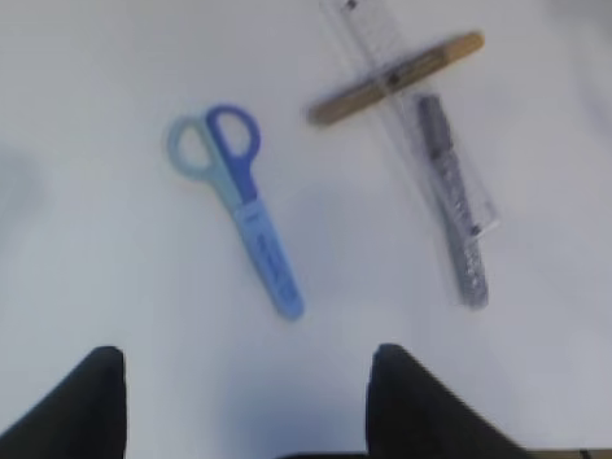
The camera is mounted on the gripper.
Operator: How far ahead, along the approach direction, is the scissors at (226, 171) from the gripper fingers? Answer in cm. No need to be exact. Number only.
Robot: 22
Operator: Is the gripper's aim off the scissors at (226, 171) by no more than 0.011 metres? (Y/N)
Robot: N
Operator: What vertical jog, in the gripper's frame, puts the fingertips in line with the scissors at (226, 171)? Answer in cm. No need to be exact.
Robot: down: 2
